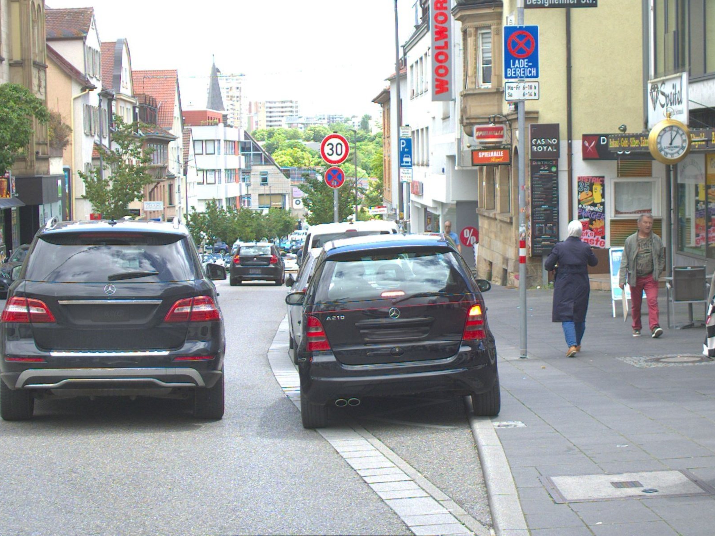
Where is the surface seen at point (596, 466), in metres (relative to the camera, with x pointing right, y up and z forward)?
(1.56, -1.29, 10.03)

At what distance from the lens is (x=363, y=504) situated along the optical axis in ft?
30.7

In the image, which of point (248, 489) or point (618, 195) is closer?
point (248, 489)

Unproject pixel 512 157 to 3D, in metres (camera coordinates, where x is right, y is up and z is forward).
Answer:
(3.77, 2.69, 37.31)

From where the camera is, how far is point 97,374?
39.2 feet

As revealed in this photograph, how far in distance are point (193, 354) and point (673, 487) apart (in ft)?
14.3

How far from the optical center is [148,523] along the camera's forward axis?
27.6 feet

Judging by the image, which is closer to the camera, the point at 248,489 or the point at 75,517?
the point at 75,517

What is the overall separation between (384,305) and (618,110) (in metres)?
24.1

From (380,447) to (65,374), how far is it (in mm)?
2523

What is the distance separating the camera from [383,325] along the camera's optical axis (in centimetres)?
1217

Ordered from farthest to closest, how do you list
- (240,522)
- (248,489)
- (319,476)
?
1. (319,476)
2. (248,489)
3. (240,522)

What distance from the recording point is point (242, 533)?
26.6ft

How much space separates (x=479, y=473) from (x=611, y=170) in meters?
26.2

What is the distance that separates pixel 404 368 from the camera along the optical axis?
1234 centimetres

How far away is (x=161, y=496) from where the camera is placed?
30.3ft

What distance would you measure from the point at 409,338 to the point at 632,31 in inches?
967

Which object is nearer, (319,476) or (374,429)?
(319,476)

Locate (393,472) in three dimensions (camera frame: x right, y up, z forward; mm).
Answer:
(250, -1387, 10480)

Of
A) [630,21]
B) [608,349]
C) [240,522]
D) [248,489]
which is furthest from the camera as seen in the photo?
[630,21]

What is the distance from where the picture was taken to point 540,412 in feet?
43.4

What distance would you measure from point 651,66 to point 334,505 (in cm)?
2791

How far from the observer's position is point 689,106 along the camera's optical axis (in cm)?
2807
